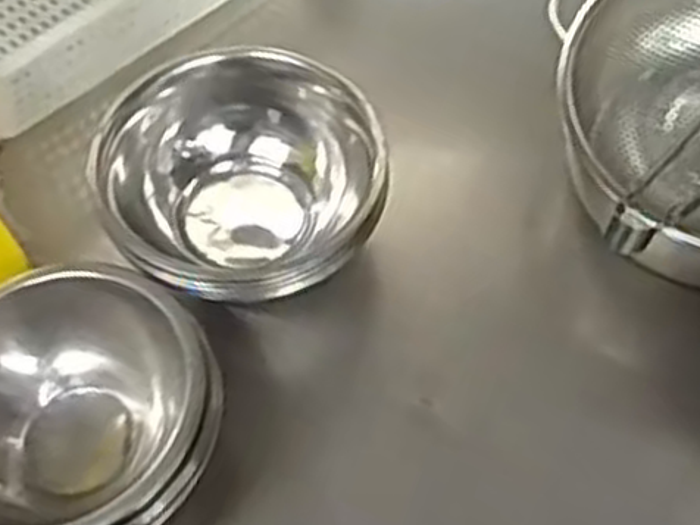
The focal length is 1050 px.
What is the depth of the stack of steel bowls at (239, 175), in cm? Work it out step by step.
Edge pixels: (89, 175), (389, 175)
True span ~ 18.4 cm
Span in the image = 389 - 89 = 300 px
Depth = focal length * true span / span in the image = 1050 * 18.4 / 300 = 64.4 cm
